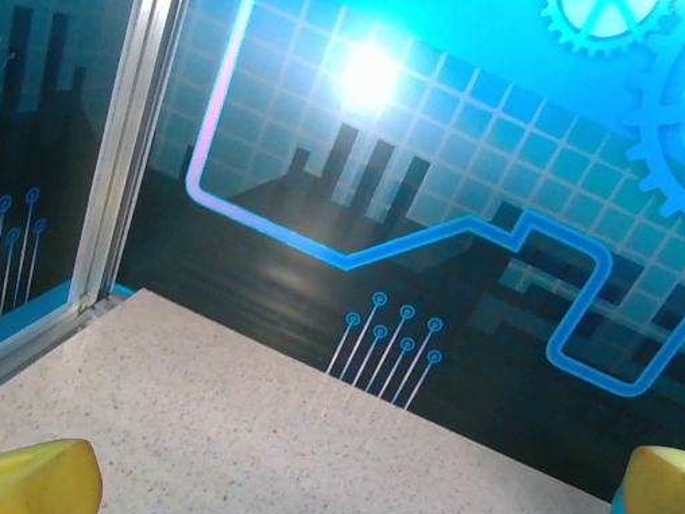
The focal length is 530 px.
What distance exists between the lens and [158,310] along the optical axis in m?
0.654

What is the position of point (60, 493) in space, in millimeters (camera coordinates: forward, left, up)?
(83, 45, -38)

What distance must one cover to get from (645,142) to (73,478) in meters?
0.589

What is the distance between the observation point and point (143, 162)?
2.050 feet

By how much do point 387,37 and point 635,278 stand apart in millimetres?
376

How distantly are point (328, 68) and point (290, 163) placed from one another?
0.111m

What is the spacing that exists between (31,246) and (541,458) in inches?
25.59

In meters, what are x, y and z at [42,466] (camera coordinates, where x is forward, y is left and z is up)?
(0.079, 0.046, -0.032)

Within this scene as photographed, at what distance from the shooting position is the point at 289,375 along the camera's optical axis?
63.7cm

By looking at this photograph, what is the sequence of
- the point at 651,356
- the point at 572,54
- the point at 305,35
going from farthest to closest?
the point at 651,356, the point at 305,35, the point at 572,54

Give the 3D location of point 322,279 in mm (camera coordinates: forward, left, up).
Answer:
(639, 23, -28)

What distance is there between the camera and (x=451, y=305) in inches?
24.43

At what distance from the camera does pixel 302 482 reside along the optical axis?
49.3 centimetres

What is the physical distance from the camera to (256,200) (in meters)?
0.624

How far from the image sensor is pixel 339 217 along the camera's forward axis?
0.613 m

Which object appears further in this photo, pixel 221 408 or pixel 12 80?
pixel 221 408

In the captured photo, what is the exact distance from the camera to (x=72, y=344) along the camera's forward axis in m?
0.541

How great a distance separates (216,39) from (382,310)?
0.357 m

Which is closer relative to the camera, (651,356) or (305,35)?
(305,35)

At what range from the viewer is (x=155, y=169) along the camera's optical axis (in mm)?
634

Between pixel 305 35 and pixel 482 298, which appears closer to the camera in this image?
pixel 305 35

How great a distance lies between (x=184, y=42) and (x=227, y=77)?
59mm

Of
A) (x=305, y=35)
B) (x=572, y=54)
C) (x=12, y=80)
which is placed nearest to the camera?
(x=12, y=80)
